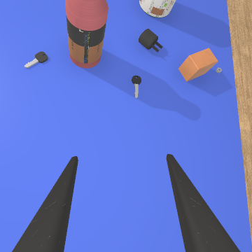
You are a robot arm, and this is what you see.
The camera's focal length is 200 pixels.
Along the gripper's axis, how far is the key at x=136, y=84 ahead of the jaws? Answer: 25.3 cm
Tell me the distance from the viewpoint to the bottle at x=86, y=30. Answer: 27.5 cm
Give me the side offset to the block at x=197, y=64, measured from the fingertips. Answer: Right 14.2 cm
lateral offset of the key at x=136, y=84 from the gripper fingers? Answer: Right 3.2 cm
